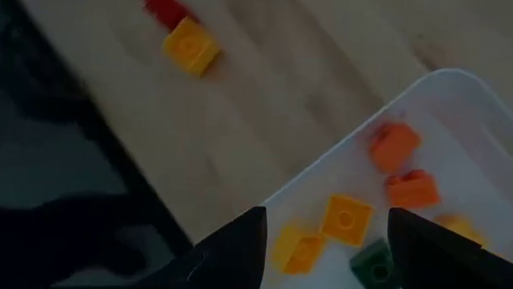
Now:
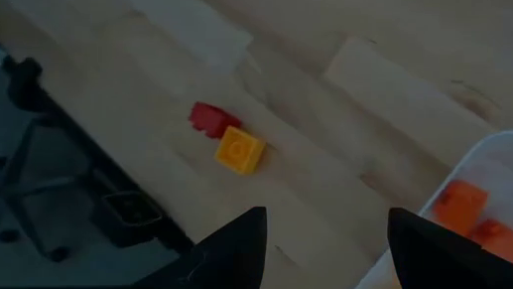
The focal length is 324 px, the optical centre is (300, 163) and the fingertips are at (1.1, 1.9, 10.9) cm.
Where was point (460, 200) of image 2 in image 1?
[396, 142]
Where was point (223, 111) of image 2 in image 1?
[181, 0]
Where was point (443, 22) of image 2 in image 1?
out of view
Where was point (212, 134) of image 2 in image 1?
[164, 21]
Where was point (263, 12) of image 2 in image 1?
out of view
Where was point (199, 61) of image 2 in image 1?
out of view
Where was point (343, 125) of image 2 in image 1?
[303, 51]
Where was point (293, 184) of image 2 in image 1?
[237, 98]
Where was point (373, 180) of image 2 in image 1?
[317, 110]
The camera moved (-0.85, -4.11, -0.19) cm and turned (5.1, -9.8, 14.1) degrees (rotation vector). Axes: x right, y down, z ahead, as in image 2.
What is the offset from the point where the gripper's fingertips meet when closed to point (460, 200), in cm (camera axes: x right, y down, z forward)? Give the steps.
Same point in image 1: (396, 142)
Lens distortion: small
With the camera's turn undone = (396, 142) rotated by (-5.1, 9.8, -14.1) degrees = (454, 139)
Parallax in y = 139 - 200 = -61 px
Pixels from centre = 139 - 163 = -24 px
Depth = (focal length * move down - pixels from centre * move ahead) / parallax = (324 * (-4.11) - (-24) * (-0.19)) / (-61) = (-1331.64 - 4.56) / (-61) = -1336.2 / (-61) = 21.9 cm
Right of the camera = (x - centre x) * depth / focal length = (460 - 300) * 21.9 / 324 = 10.8 cm
Down from the camera = (y - centre y) * depth / focal length = (200 - 163) * 21.9 / 324 = 2.5 cm
Offset = (right, down, depth) - fingertips = (10.8, 2.5, 21.9) - (1.1, 1.9, 10.9) = (9.7, 0.6, 11.0) cm
Is that point where the fingertips would close? no
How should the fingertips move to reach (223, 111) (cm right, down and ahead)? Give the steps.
Same point in image 1: (181, 0)
Lens distortion: small
With the camera's turn undone = (181, 0) rotated by (-5.1, 9.8, -14.1) degrees = (214, 66)
Parallax in y = 66 - 111 = -45 px
Pixels from centre = 66 - 163 = -97 px
Depth = (focal length * move down - pixels from centre * move ahead) / parallax = (324 * (-4.11) - (-97) * (-0.19)) / (-45) = (-1331.64 - 18.43) / (-45) = -1350.07 / (-45) = 30.0 cm
Right of the camera = (x - centre x) * depth / focal length = (223 - 300) * 30.0 / 324 = -7.1 cm
Down from the camera = (y - centre y) * depth / focal length = (111 - 163) * 30.0 / 324 = -4.8 cm
Offset = (right, down, depth) - fingertips = (-7.1, -4.8, 30.0) - (1.1, 1.9, 10.9) = (-8.2, -6.7, 19.1) cm
Is that point where the fingertips would close? no
